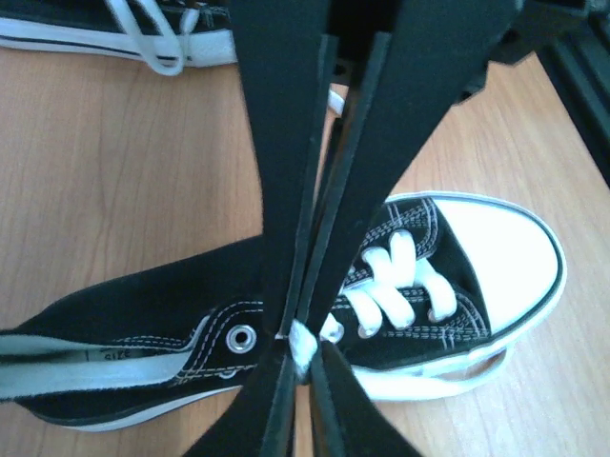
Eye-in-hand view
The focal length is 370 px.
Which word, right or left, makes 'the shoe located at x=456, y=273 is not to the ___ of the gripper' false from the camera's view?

right

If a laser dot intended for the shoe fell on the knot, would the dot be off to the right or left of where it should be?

left

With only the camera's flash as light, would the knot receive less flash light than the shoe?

no

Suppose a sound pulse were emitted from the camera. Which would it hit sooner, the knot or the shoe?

the knot

